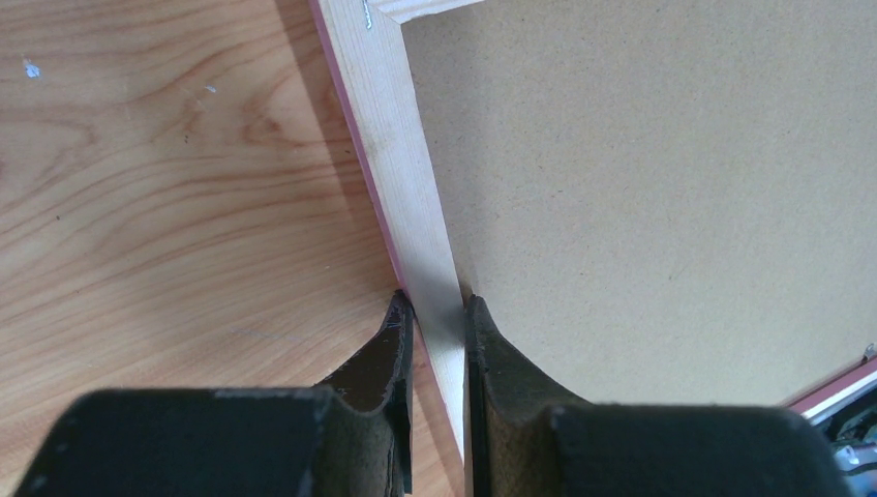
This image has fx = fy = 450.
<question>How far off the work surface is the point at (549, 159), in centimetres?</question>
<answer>0.0 cm</answer>
